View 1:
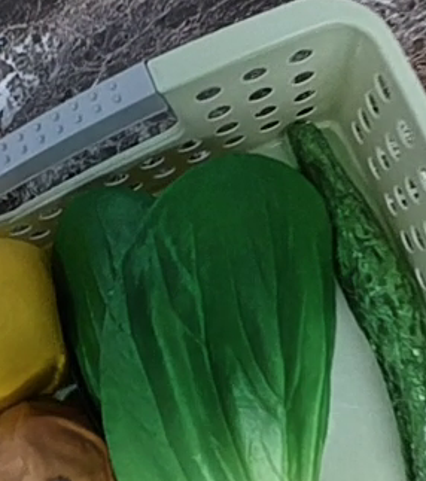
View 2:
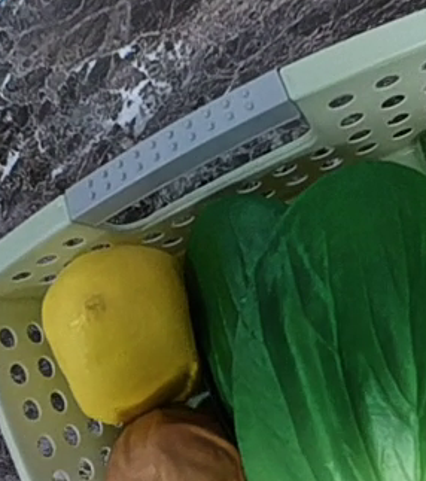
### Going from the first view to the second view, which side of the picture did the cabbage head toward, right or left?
right

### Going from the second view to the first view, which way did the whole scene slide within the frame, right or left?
left

